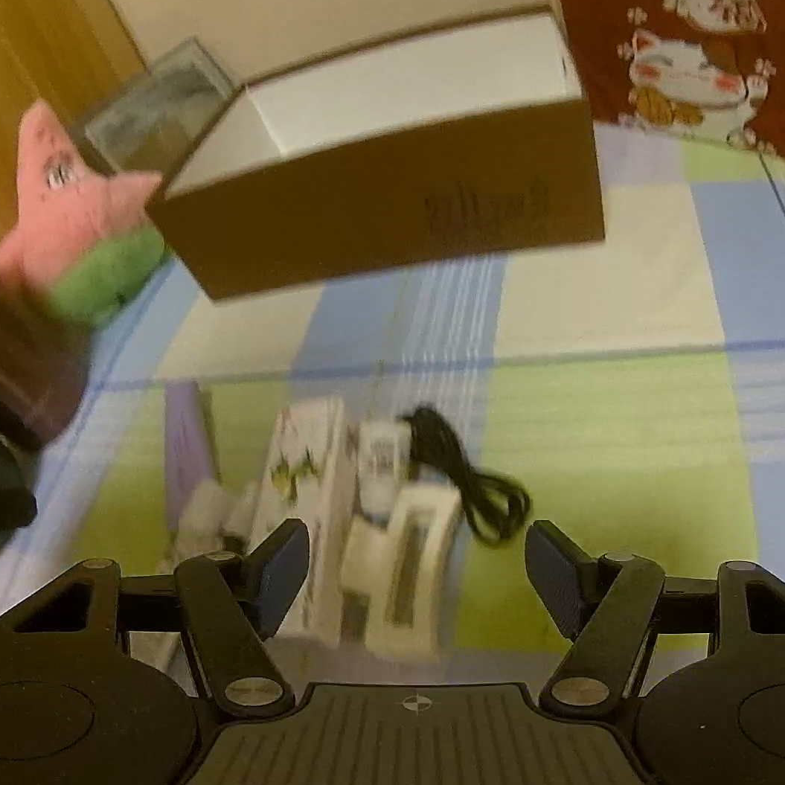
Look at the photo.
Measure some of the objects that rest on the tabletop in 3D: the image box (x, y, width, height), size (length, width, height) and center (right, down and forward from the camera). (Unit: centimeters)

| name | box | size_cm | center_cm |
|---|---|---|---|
| black coiled cable | [401, 405, 131, 142] | [8.8, 3.2, 1.8] | [3.8, 4.4, 29.6] |

